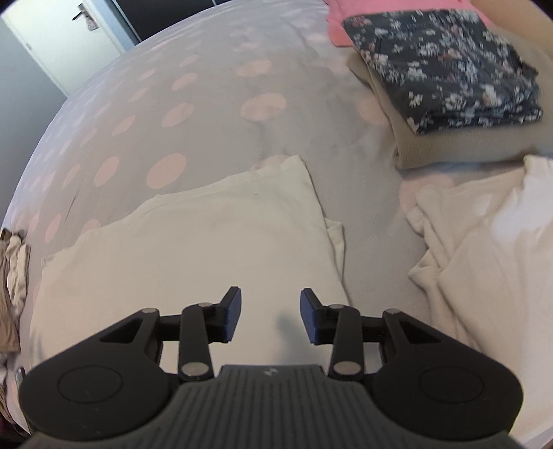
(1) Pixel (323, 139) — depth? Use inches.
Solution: 12in.
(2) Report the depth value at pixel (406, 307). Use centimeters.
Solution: 20cm.
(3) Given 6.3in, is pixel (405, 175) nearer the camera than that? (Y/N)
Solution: N.
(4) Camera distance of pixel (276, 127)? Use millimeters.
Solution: 350mm.
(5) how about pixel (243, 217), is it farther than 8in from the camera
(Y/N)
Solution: Y.
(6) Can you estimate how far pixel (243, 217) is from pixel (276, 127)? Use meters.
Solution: 0.15m.
